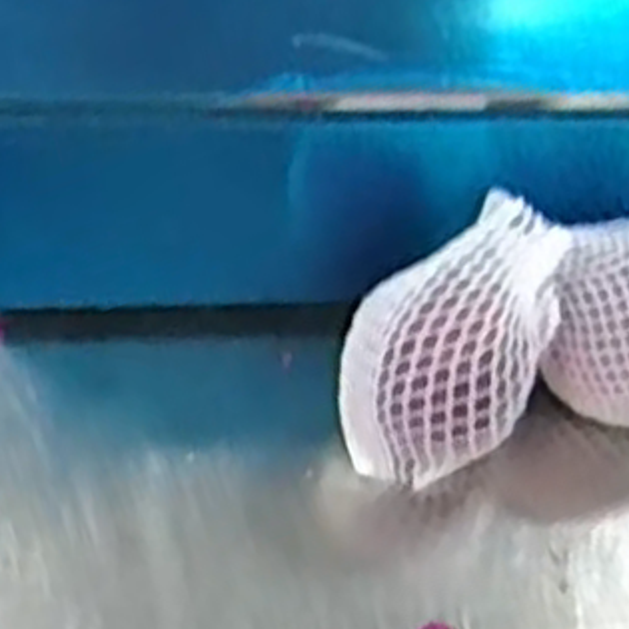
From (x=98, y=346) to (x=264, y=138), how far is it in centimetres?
17.5

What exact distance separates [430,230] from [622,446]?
0.596ft

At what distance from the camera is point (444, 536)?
846 mm

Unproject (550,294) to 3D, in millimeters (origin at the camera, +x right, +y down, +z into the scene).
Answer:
(138, -11, 856)

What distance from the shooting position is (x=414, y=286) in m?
0.833

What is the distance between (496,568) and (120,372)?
263 mm

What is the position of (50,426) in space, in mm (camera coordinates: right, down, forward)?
(-160, 68, 858)

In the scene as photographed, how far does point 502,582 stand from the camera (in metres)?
0.812

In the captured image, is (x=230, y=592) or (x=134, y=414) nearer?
(x=230, y=592)

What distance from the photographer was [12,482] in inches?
32.40

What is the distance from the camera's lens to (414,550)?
0.834m

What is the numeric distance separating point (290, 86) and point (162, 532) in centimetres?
26.9

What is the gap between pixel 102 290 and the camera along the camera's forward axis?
91.2 cm

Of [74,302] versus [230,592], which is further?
[74,302]

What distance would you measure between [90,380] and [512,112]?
0.307m

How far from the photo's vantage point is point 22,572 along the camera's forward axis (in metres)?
0.775

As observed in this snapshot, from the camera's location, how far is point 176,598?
2.561ft

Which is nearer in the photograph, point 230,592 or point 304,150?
point 230,592

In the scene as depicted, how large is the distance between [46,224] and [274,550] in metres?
0.243

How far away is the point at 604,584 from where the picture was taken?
82.2 cm

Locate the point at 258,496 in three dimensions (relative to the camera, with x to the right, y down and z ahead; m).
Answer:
(-0.033, 0.108, 0.848)
